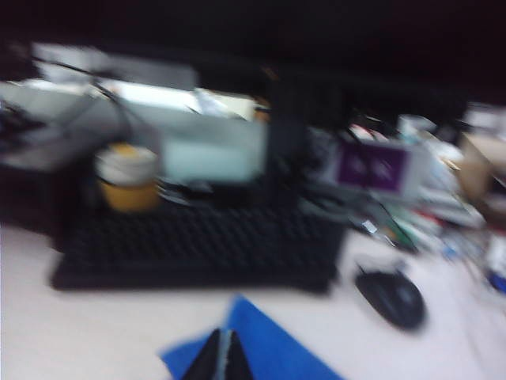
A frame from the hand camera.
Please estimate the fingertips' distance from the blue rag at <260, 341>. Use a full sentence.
Measured at the fingertips, my distance to the blue rag at <260, 341> is 302 millimetres.
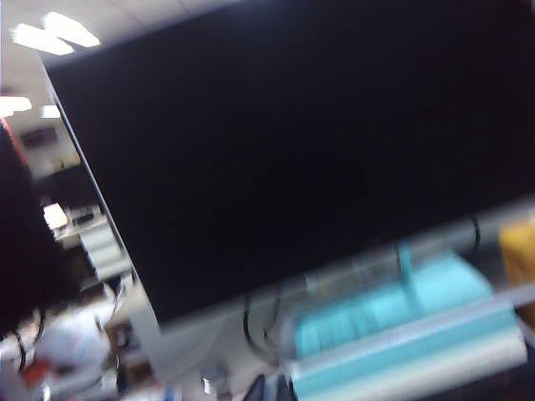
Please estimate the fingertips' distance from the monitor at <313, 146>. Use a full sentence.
Measured at the fingertips, my distance to the monitor at <313, 146> is 394 millimetres.
